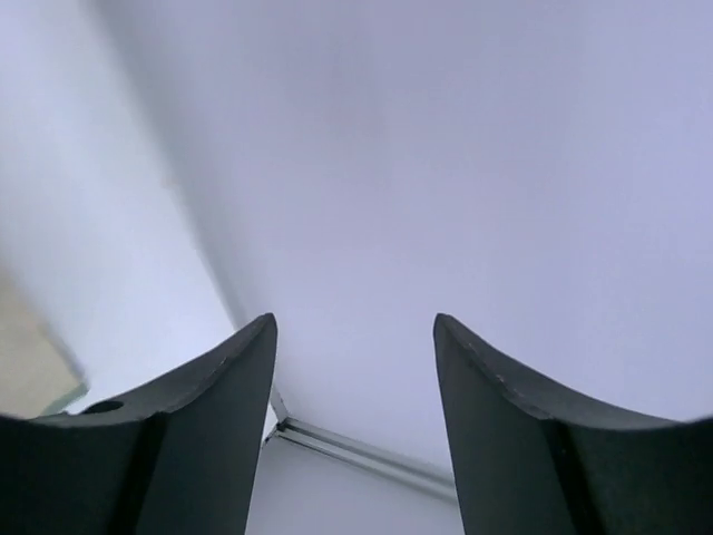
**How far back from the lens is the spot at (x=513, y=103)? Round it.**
~12 in.

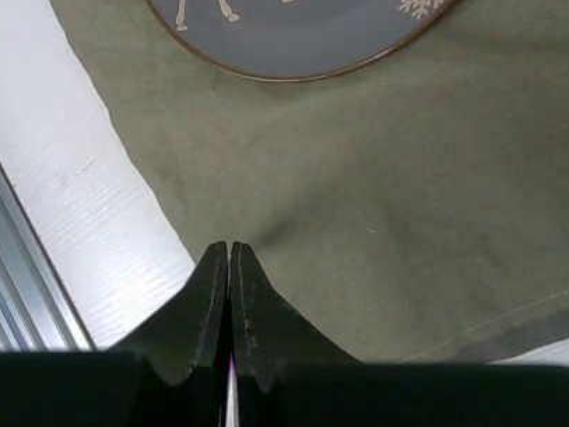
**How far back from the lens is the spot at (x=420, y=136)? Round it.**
~11 in.

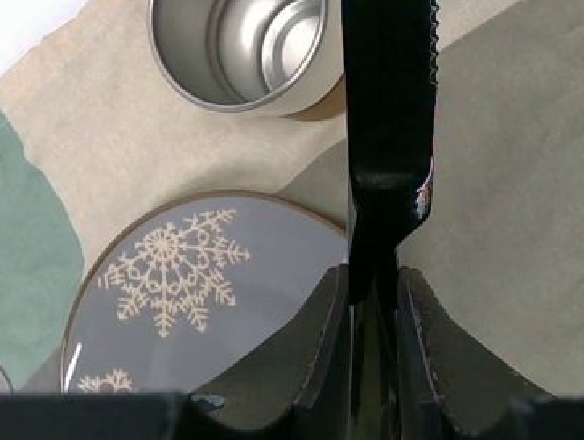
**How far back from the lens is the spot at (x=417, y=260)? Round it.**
~12 in.

